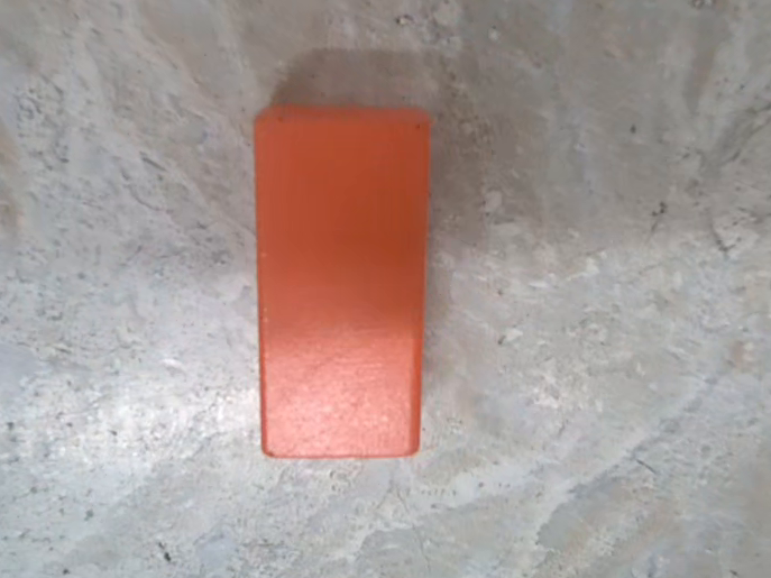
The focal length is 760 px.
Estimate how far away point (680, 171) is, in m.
0.15
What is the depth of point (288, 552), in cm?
16.4
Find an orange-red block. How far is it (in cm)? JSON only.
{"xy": [339, 162], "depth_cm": 12.9}
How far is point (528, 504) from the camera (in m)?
0.17
